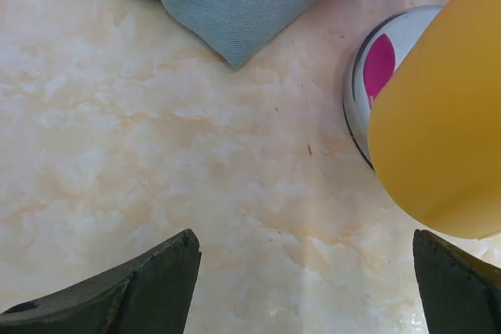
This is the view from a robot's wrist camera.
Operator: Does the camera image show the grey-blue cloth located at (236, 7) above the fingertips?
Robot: Yes.
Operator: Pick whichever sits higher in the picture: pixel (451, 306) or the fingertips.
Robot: The fingertips.
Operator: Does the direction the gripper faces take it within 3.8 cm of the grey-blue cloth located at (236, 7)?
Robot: No.
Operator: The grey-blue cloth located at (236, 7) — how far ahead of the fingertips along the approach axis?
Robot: 0.147 m.
